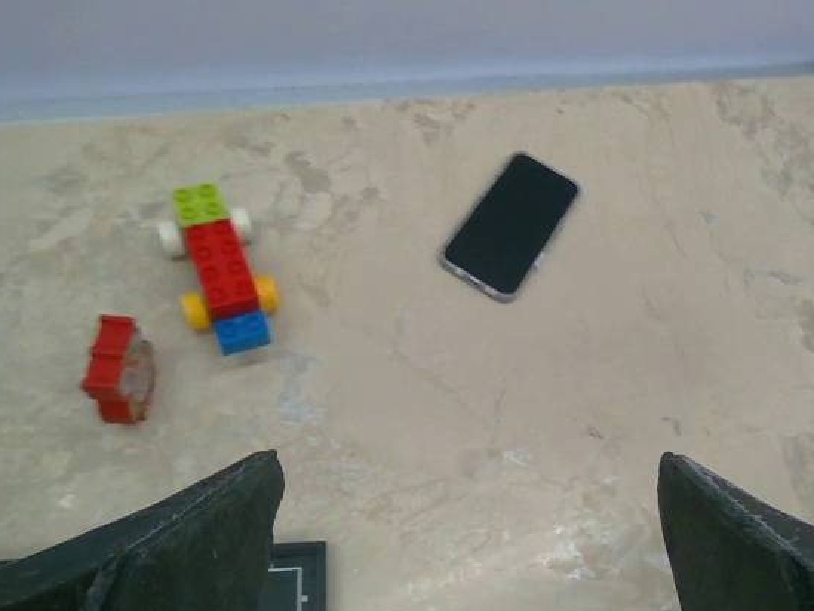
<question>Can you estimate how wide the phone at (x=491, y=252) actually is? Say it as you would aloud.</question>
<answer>Seven centimetres</answer>
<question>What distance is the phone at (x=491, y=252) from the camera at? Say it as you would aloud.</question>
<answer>Fifty-three centimetres</answer>
